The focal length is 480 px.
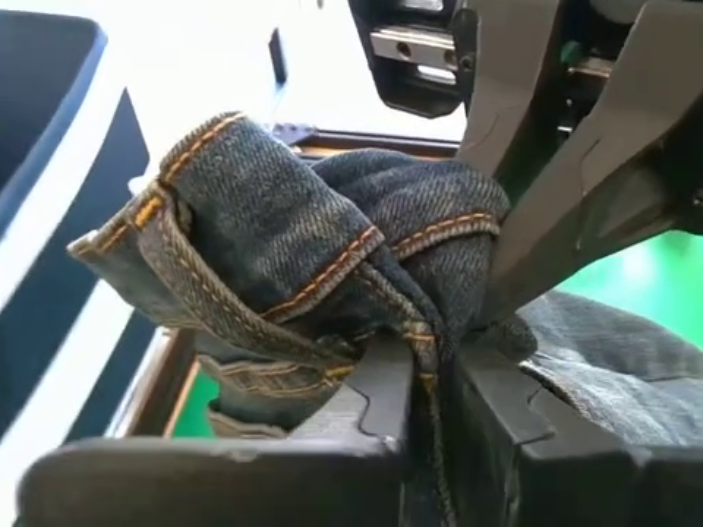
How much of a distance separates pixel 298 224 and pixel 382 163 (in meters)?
0.03

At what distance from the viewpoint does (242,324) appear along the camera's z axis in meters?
0.10

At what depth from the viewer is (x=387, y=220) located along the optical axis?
0.10 metres

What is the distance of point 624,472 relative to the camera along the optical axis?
0.115ft

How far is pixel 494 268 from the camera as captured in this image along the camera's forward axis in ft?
0.33

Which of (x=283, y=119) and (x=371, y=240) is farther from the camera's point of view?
(x=283, y=119)

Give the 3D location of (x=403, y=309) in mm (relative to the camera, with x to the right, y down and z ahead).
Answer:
(10, 9, 94)

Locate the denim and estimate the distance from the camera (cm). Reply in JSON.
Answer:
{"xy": [403, 314], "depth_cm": 9.5}

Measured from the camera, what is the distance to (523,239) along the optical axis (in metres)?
0.10

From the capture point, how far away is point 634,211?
0.10 m

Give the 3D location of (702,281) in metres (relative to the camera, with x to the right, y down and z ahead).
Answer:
(0.366, 0.019, 0.476)

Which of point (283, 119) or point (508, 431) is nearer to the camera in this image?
point (508, 431)

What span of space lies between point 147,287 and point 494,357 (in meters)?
0.08

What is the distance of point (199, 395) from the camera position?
1.445 feet

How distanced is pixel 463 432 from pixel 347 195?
5.4 centimetres

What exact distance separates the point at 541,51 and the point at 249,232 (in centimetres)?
8.0

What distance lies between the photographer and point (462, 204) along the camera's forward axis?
3.99 inches

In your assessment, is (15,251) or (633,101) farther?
(15,251)
